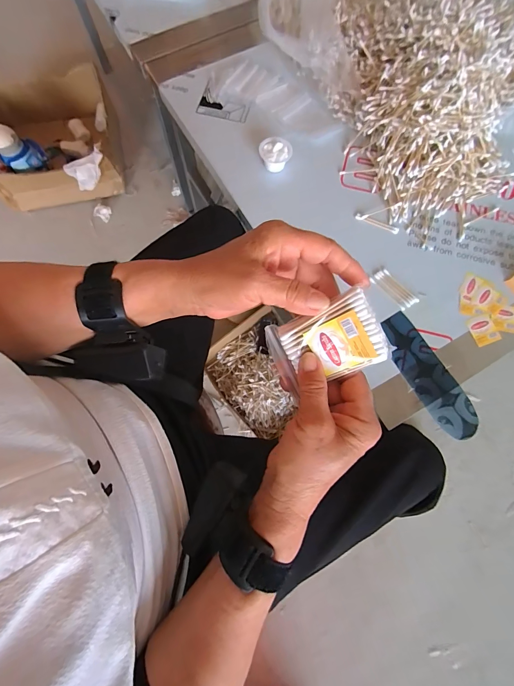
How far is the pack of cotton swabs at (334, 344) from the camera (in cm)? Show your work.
Edges: (276, 368), (378, 322)
Real span ≈ 9.0 cm
Span in pixels = √((378 - 276)² + (368 - 322)²) = 112 px
Focal length ≈ 330 px
Depth = focal length × real span / span in pixels = 330 × 9.0 / 112 = 26.5 cm
